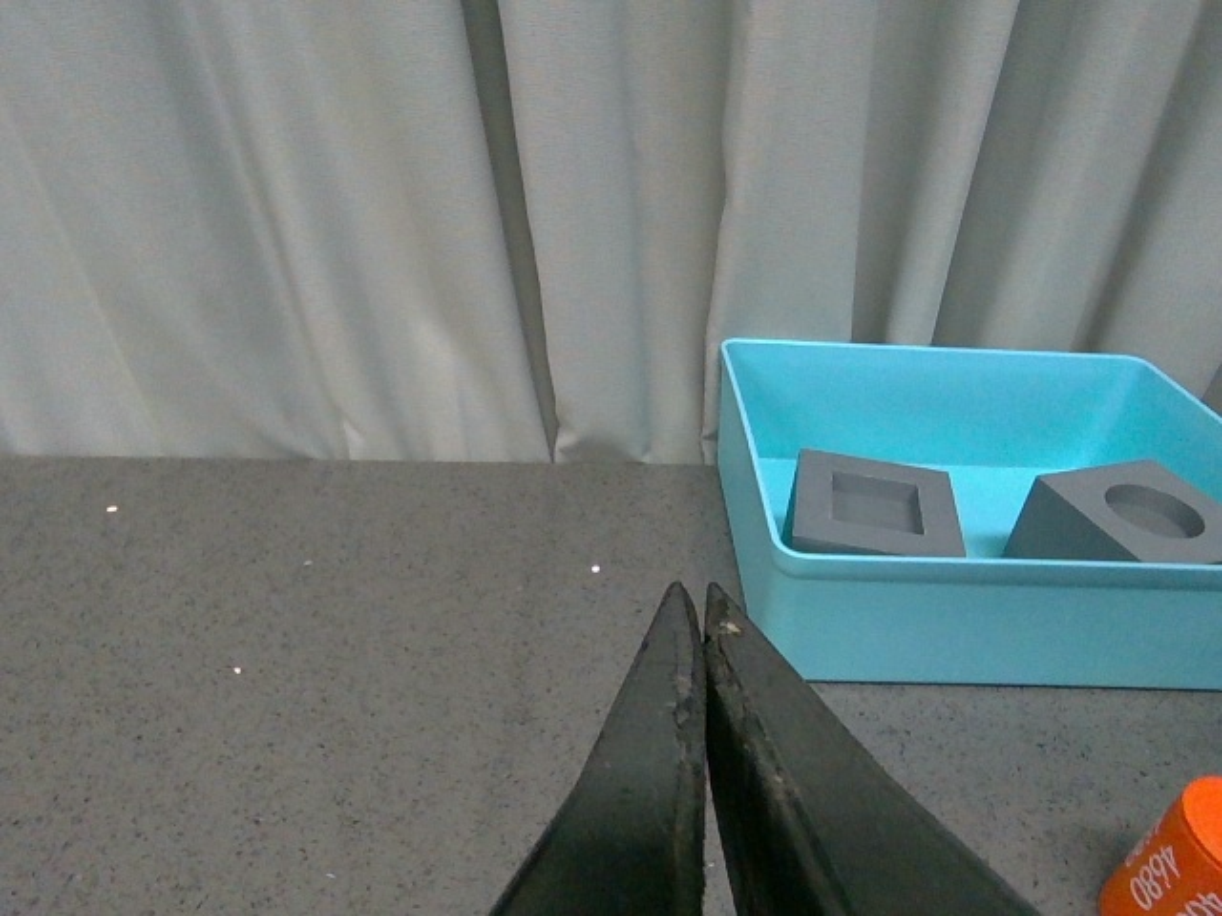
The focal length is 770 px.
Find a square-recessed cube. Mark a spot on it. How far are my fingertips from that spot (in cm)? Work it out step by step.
Where the fingertips would meet: pixel (687, 608), depth: about 10.2 cm
Square-recessed cube: pixel (850, 504), depth: about 45.0 cm
Ahead = object depth - fingertip depth = 45.0 - 10.2 = 34.8 cm
Right of the fingertips: about 13.2 cm
Down from the fingertips: about 0.2 cm
Distance = sqrt(ahead^2 + right^2 + down^2) = sqrt(34.8^2 + 13.2^2 + 0.2^2) = 37.2 cm
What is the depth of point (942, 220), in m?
0.501
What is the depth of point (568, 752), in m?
0.388
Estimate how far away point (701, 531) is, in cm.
54.0
